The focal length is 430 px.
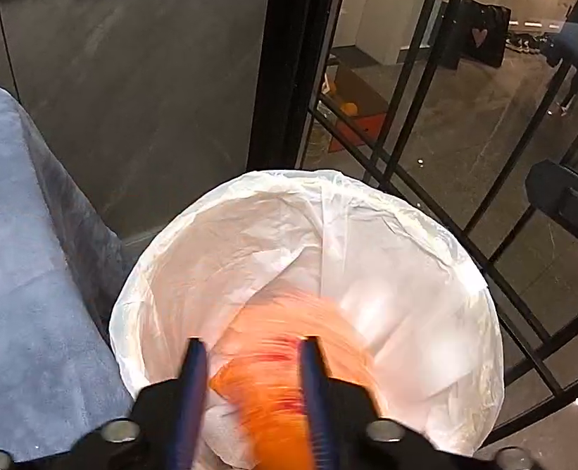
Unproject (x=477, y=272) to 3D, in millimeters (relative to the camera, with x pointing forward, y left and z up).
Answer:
(313, -146, -28)

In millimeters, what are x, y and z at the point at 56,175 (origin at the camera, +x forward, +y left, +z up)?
(445, 266, 69)

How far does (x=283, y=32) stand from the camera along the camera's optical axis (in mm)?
835

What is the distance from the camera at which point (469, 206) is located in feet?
2.182

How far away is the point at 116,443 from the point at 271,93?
96.1 cm

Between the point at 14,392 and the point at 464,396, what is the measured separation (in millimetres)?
277

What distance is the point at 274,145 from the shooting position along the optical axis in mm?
1057

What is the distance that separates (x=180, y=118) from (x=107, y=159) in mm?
182

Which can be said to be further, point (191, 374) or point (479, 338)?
point (479, 338)

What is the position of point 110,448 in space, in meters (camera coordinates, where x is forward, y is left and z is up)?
(0.068, 0.032, -0.040)

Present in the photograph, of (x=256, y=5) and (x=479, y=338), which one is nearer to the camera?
(x=479, y=338)

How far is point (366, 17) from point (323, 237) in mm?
514

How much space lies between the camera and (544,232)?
1.781ft

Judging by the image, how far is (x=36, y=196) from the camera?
285 millimetres

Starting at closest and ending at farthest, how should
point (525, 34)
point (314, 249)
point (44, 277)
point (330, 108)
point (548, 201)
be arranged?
1. point (548, 201)
2. point (44, 277)
3. point (314, 249)
4. point (525, 34)
5. point (330, 108)

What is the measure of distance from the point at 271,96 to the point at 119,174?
0.389 metres

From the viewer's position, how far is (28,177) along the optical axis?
0.294 metres

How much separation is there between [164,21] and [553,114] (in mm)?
653

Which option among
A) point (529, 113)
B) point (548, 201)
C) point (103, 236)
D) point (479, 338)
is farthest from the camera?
point (103, 236)

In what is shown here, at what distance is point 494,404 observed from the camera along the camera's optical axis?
24.5 centimetres

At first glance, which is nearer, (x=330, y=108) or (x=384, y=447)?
(x=384, y=447)

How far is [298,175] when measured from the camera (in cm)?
34.2

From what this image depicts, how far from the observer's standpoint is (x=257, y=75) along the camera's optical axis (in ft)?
3.042
